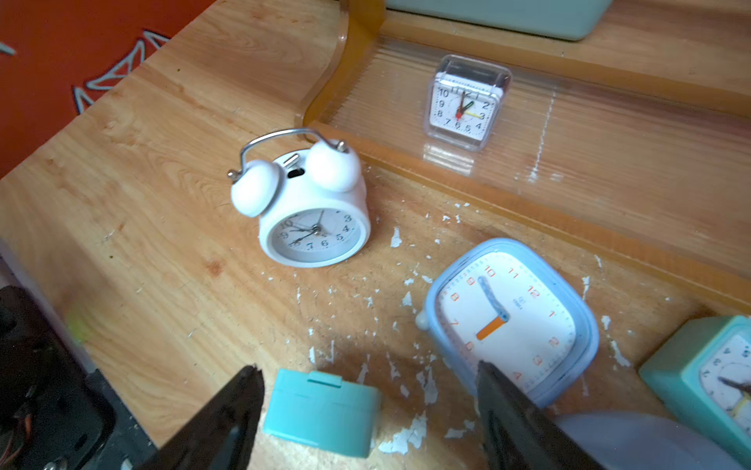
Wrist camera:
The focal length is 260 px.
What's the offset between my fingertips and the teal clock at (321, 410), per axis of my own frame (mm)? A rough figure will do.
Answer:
26 mm to the left, then 58 mm down, then 24 mm forward
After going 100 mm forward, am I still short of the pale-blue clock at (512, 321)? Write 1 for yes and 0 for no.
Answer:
0
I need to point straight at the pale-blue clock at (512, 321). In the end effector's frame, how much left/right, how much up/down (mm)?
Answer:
98 mm to the right, then 45 mm down
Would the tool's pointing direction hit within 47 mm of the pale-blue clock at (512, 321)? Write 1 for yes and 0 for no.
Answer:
0
